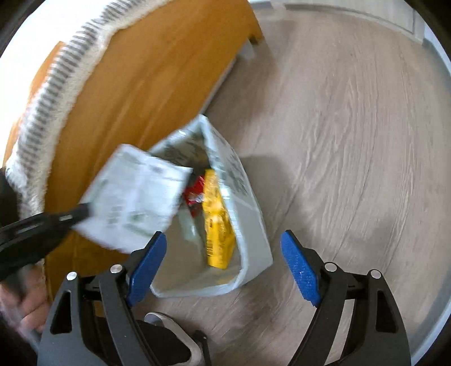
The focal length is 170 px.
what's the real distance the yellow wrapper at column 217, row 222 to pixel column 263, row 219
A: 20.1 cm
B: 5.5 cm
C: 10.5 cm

C

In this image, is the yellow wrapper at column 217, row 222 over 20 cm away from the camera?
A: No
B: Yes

B

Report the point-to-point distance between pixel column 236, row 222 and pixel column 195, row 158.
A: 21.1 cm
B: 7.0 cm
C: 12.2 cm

A

